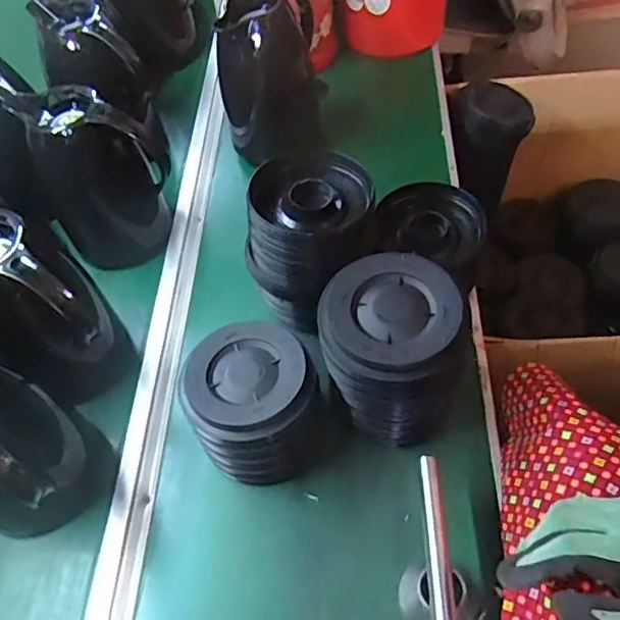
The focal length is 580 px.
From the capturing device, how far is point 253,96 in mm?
777

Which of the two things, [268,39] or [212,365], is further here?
[268,39]

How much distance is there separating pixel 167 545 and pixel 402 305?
31.1cm

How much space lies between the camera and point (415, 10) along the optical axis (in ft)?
2.97

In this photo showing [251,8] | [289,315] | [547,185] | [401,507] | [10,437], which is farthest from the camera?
[547,185]

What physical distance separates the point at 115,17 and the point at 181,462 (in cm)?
58.6

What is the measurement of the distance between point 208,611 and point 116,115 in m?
0.49

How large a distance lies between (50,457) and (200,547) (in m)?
0.16

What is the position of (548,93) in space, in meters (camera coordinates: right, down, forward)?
(0.370, -0.336, 0.906)

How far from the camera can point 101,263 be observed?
74.3 cm

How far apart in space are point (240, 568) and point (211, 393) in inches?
6.37

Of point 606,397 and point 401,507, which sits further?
point 606,397

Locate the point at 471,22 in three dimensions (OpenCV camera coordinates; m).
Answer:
(0.390, -0.693, 1.408)

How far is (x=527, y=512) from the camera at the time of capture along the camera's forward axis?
46.0 centimetres

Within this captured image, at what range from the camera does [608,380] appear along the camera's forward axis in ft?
2.17

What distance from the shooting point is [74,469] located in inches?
21.58

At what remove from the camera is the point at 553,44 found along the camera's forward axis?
1416 mm

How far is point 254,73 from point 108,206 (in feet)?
0.84

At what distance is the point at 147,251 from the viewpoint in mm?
773

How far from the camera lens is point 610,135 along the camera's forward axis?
3.251ft

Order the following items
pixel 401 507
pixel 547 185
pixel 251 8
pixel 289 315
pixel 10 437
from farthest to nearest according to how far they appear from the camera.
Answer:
pixel 547 185
pixel 251 8
pixel 289 315
pixel 401 507
pixel 10 437

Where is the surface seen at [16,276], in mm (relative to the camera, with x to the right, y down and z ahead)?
(-245, -28, 488)

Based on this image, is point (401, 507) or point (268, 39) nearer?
point (401, 507)
